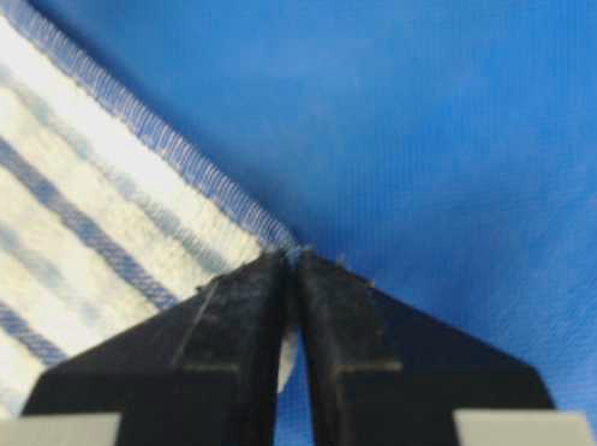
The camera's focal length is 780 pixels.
Question: How far into the scene is the towel located at x=22, y=220, counting from the camera?
Answer: 18 centimeters.

Question: What's the spatial distance between the towel located at x=22, y=220 and pixel x=423, y=61?
Answer: 10 centimeters.

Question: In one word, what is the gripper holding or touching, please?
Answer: Towel

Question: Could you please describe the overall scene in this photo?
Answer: A cream towel with blue and grayish stripes lies over a bright blue, fabric-like surface. Two dark gripper fingers reach in from the bottom edge, and their tips meet at the towel's corner.

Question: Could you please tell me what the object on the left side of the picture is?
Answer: It is a striped towel.

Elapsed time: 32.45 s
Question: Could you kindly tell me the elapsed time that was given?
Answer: 32.45 s

Question: Tell me the distance from the viewpoint to pixel x=440, y=209.
Answer: 18 centimeters.

